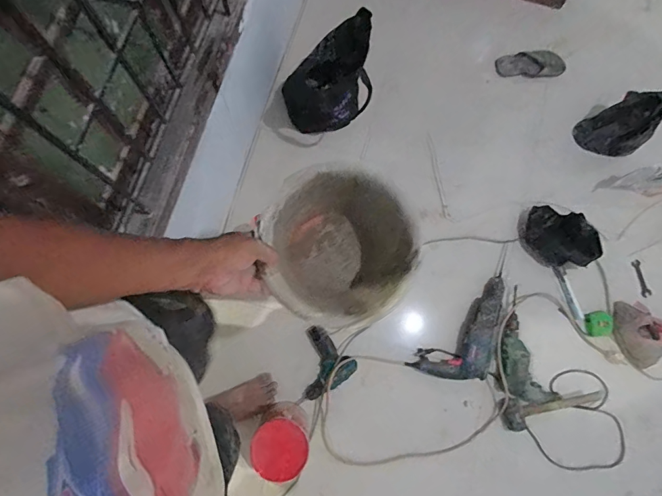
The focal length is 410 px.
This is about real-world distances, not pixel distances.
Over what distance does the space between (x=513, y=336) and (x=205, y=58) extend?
118.5cm

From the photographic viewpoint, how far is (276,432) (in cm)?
109.9

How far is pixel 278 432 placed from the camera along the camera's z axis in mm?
1097

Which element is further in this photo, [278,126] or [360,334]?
[278,126]

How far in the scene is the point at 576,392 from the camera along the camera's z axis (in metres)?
1.332

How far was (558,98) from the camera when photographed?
154.5cm

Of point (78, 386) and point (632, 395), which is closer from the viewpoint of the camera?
point (78, 386)

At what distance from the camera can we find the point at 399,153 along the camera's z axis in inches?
59.78

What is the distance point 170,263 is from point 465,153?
1.344 metres

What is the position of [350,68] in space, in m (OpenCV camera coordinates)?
(0.057, -0.529, 1.209)

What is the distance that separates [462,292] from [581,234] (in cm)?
42.8

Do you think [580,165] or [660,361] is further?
[580,165]

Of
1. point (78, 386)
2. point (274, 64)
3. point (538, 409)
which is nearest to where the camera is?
point (78, 386)

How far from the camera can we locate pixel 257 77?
4.726 ft

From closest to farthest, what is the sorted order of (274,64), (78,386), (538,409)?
(78,386), (538,409), (274,64)

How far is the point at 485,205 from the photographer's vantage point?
4.828ft

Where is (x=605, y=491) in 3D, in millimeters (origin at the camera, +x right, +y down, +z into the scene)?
(893, 792, 1333)

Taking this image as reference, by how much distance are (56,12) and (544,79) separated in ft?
5.173

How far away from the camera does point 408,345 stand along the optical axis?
133.7 cm

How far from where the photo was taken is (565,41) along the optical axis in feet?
5.300

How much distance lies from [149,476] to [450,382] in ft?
3.838

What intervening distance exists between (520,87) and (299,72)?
85.0cm

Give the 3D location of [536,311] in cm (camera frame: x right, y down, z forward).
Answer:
(69.2, 21.4, 138.3)
